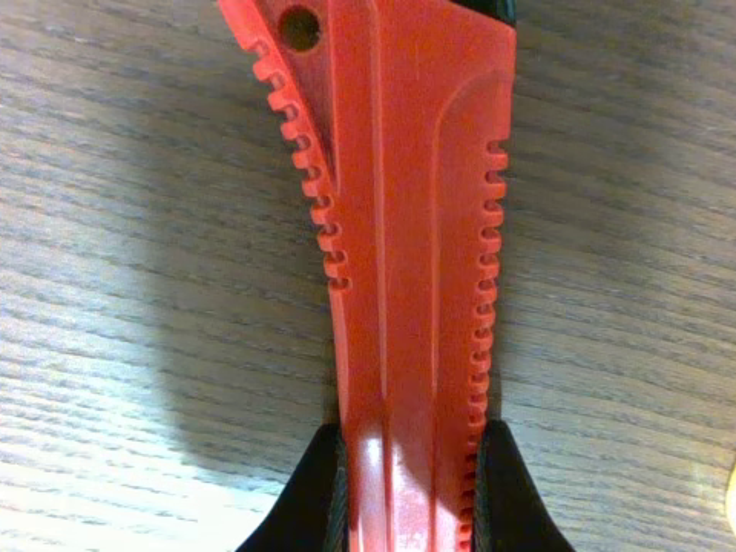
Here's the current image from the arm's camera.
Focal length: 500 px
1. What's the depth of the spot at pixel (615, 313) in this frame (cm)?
9.2 cm
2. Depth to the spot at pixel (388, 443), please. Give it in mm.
87 mm
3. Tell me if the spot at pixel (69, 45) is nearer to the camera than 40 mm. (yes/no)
No
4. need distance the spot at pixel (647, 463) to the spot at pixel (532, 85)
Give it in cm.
8.2 cm
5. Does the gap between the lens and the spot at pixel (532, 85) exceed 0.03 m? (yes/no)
Yes
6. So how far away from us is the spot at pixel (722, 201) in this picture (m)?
0.085 m
